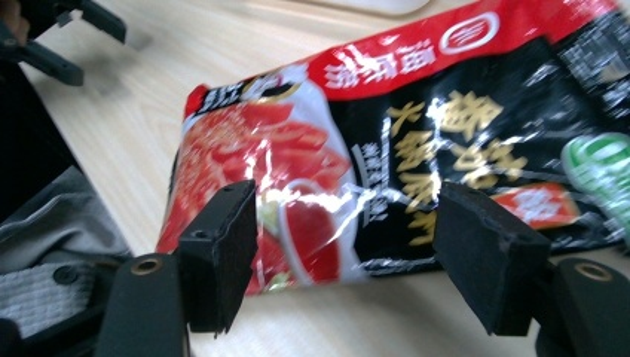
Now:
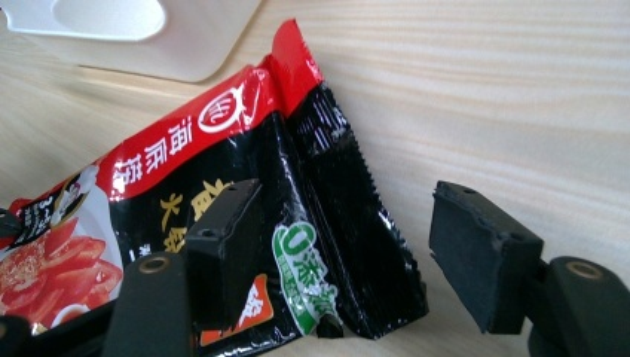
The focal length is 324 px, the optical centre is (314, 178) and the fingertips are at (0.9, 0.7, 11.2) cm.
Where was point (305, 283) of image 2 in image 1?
[628, 191]
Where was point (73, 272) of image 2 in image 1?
[298, 152]
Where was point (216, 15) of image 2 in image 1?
out of view
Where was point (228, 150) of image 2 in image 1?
[480, 69]
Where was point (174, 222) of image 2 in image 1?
[413, 126]
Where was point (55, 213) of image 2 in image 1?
[247, 92]
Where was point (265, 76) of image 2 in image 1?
[524, 4]
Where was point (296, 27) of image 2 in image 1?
out of view
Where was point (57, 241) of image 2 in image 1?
[263, 117]
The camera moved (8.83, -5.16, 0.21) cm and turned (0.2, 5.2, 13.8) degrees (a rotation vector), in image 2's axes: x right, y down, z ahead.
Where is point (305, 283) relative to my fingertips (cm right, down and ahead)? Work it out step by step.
In image 1: (628, 191)
Lens distortion: small
Corrected for the turn = (628, 191) rotated by (-0.2, -5.2, -13.8) degrees = (570, 125)
Shift in x = 570 - 305 = 265 px
Pixels from centre = 570 - 314 = 256 px
Depth = (focal length * move right - pixels from centre * move ahead) / shift = (324 * 8.83 - 256 * 0.21) / 265 = (2860.92 - 53.76) / 265 = 2807.16 / 265 = 10.6 cm
Right of the camera = (x - centre x) * depth / focal length = (305 - 314) * 10.6 / 324 = -0.3 cm
Down from the camera = (y - centre y) * depth / focal length = (283 - 178) * 10.6 / 324 = 3.4 cm
Offset = (right, down, depth) - fingertips = (-0.3, 3.4, 10.6) - (0.9, 0.7, 11.2) = (-1.2, 2.7, -0.6) cm
Would closing now pinch that exact spot? no
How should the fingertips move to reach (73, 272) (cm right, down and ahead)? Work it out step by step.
In image 1: (298, 152)
Lens distortion: small
Corrected for the turn = (298, 152) rotated by (-0.2, -5.2, -13.8) degrees = (263, 161)
Shift in x = 263 - 73 = 190 px
Pixels from centre = 263 - 314 = -51 px
Depth = (focal length * move right - pixels from centre * move ahead) / shift = (324 * 8.83 - (-51) * 0.21) / 190 = (2860.92 - (-10.71)) / 190 = 2871.63 / 190 = 15.1 cm
Right of the camera: about -11.4 cm
Down from the camera: about 4.5 cm
Offset = (right, down, depth) - fingertips = (-11.4, 4.5, 15.1) - (0.9, 0.7, 11.2) = (-12.3, 3.8, 3.9) cm
Would closing now pinch that exact spot? no
